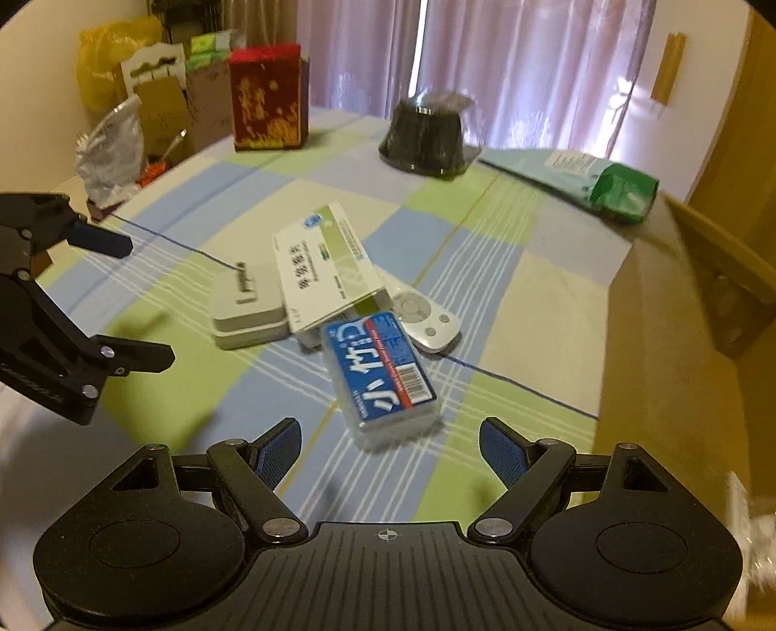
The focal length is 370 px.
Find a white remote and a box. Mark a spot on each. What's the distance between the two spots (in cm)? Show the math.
White remote: pixel (429, 325), depth ≈ 26.1 cm
Box: pixel (330, 281), depth ≈ 25.1 cm
Difference in the image plane ≈ 7.7 cm
Depth difference = 26.1 − 25.1 = 1.0 cm
Straight-line distance = √(difference in the image plane² + depth difference²) = √(7.7² + 1.0²) = 7.8 cm
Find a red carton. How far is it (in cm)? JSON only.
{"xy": [270, 77], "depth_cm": 37.8}
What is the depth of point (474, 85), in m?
1.11
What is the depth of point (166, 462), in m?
0.07
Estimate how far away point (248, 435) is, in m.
0.21
